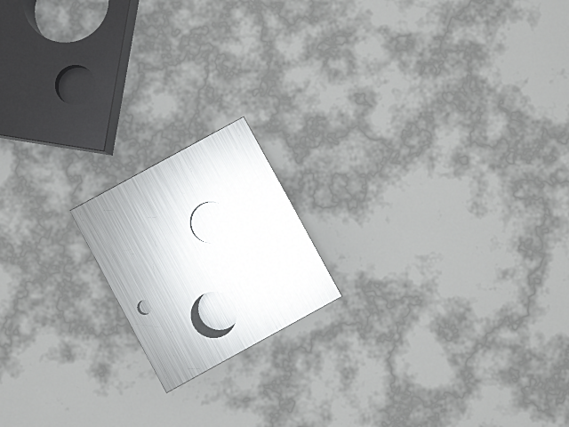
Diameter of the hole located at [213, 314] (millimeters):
21 mm
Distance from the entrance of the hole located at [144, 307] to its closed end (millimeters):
5 mm
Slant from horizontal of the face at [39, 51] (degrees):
0°
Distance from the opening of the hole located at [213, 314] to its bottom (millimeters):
25 mm
